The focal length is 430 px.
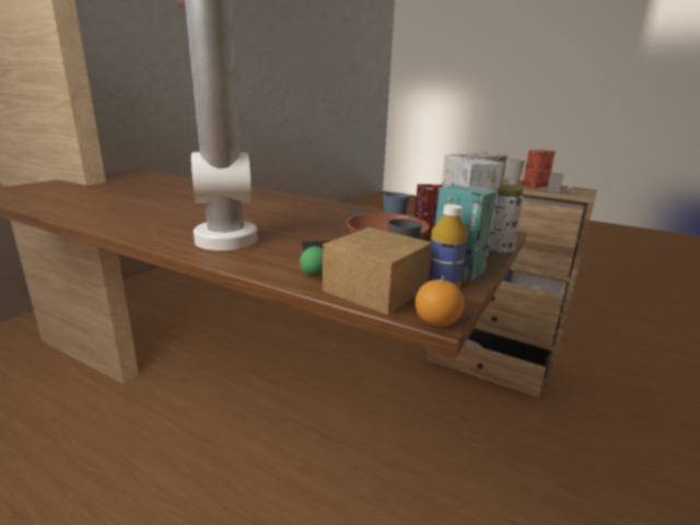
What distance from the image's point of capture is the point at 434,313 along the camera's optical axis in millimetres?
626

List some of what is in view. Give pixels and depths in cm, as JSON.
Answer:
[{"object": "cup", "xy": [396, 202], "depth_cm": 111.2}, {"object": "bottle", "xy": [448, 246], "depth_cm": 75.1}, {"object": "ball", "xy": [312, 261], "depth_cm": 78.8}, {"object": "jar", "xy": [506, 219], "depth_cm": 94.5}]

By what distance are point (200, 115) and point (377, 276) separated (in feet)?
1.604

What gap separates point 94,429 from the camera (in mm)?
1582

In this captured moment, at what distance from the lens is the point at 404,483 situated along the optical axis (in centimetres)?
140.4

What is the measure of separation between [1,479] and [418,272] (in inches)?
60.53

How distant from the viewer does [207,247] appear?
0.930 meters

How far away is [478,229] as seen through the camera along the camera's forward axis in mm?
786

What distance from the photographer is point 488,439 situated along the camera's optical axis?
160.4cm

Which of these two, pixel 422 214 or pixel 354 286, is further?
pixel 422 214

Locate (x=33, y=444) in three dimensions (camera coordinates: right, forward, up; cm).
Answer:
(-111.3, 150.4, -64.0)

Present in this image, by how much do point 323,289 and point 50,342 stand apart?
194.1 centimetres

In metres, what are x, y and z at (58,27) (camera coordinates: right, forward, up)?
(-0.917, 1.345, 0.738)

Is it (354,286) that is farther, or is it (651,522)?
(651,522)

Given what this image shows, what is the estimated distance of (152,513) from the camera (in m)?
1.275

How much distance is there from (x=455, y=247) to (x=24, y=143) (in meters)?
1.739

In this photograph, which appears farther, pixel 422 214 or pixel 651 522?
pixel 651 522

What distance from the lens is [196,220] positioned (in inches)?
45.38
